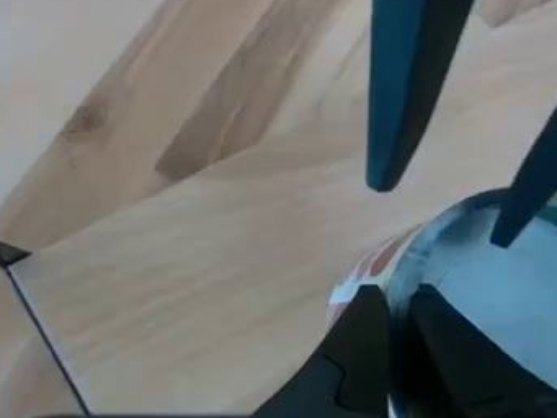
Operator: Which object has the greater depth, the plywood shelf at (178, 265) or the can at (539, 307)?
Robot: plywood shelf
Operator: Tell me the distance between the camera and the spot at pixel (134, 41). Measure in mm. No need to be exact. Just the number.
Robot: 265
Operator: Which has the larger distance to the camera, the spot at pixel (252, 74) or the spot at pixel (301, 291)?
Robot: spot at pixel (252, 74)
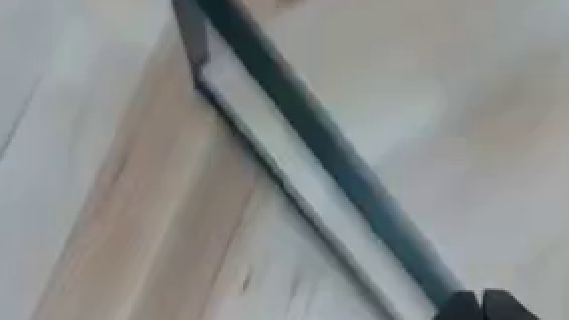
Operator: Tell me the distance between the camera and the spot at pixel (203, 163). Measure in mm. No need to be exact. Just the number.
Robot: 368
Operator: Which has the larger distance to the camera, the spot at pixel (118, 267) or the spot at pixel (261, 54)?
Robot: spot at pixel (118, 267)
